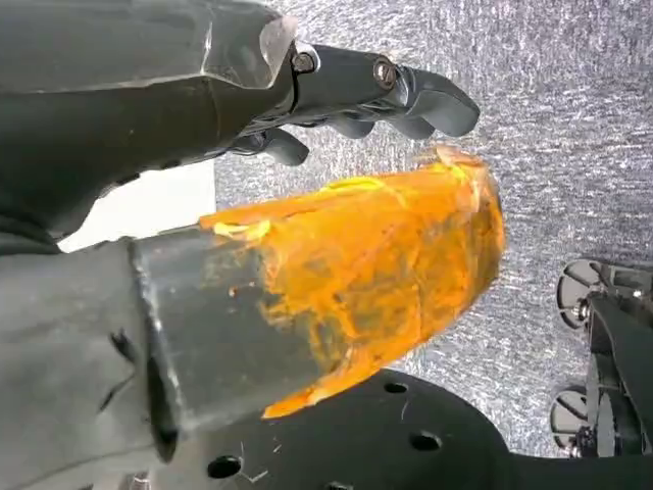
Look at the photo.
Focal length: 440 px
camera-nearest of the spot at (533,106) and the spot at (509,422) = The spot at (533,106)
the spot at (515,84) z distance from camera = 0.547 m
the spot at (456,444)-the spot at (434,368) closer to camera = The spot at (456,444)
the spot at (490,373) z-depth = 0.639 m
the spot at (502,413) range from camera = 0.633 m
